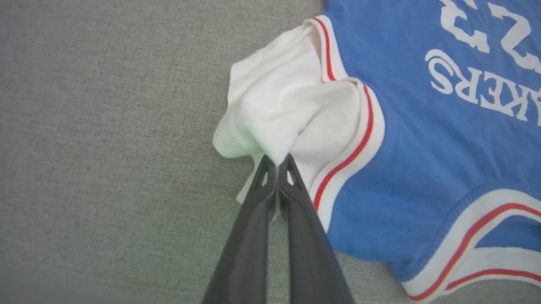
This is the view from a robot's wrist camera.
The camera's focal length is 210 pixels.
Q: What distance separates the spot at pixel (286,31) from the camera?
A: 5.7in
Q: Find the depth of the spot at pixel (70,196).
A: 4.5in
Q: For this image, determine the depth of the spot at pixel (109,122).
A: 4.9in
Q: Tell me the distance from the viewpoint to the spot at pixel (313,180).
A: 4.6in
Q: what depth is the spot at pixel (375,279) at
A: 5.1in
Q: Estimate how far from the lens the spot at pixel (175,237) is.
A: 4.7in
